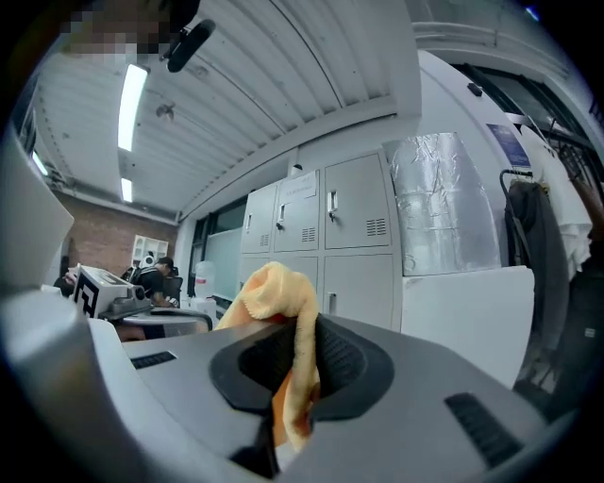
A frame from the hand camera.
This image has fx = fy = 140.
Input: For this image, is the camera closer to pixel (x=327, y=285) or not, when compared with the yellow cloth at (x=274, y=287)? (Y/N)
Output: N.
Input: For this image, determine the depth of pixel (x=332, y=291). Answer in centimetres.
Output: Approx. 54.7 centimetres.
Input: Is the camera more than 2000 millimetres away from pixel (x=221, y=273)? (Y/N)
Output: Y.
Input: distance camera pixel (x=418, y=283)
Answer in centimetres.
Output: Approx. 36.3 centimetres.
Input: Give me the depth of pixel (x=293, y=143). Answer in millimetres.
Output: Approx. 1485 millimetres.
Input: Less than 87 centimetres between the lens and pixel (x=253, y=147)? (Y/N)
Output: N.
